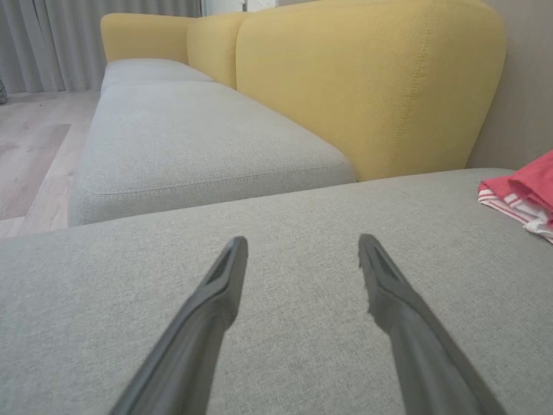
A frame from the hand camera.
Depth comparison between point (38, 367) and point (426, 349): which is farther?
1) point (426, 349)
2) point (38, 367)
Answer: 2
nearer the camera? point (479, 174) or point (125, 64)
1) point (479, 174)
2) point (125, 64)
Answer: 1
Quick one: depth of point (256, 55)?
1) 117.3cm
2) 55.3cm
3) 12.3cm
4) 26.1cm
Answer: 1
